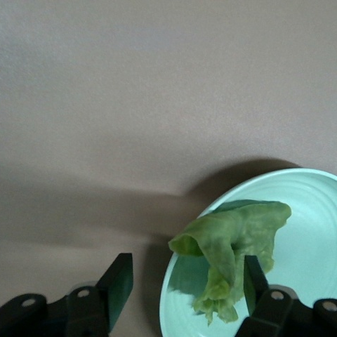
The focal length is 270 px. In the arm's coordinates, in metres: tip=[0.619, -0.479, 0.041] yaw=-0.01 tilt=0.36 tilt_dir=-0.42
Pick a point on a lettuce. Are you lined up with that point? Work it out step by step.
Lettuce: at (229, 246)
Spot straight below the gripper: (172, 243)
Offset right in the image ≈ 0.025 m
Offset up in the image ≈ 0.016 m
Image right, in the arm's axes = (cos(yaw), sin(yaw)) = (cos(-0.01), sin(-0.01)) = (1.000, -0.010)
Image up, in the arm's axes = (-sin(yaw), cos(yaw)) = (0.010, 1.000)
Move = offset right × image right + offset up × image up = 0.025 × (1.000, -0.010) + 0.016 × (0.010, 1.000) = (0.025, 0.016) m
Goal = tip + move = (0.619, -0.479) + (0.025, 0.016) = (0.644, -0.463) m
Distance to move = √(0.025² + 0.016²) = 0.030 m
Lined up (within 0.02 m)? 0.030 ≥ 0.02, so no
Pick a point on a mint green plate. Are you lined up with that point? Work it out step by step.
Mint green plate: at (328, 242)
Spot straight below the gripper: (172, 243)
Offset right in the image ≈ 0.142 m
Offset up in the image ≈ -0.024 m
Image right, in the arm's axes = (cos(yaw), sin(yaw)) = (cos(-0.01), sin(-0.01)) = (1.000, -0.010)
Image up, in the arm's axes = (-sin(yaw), cos(yaw)) = (0.010, 1.000)
Move = offset right × image right + offset up × image up = 0.142 × (1.000, -0.010) + (-0.024) × (0.010, 1.000) = (0.142, -0.025) m
Goal = tip + move = (0.619, -0.479) + (0.142, -0.025) = (0.761, -0.504) m
Distance to move = √(0.142² + (-0.025)²) = 0.144 m
Lined up (within 0.02 m)? 0.144 ≥ 0.02, so no
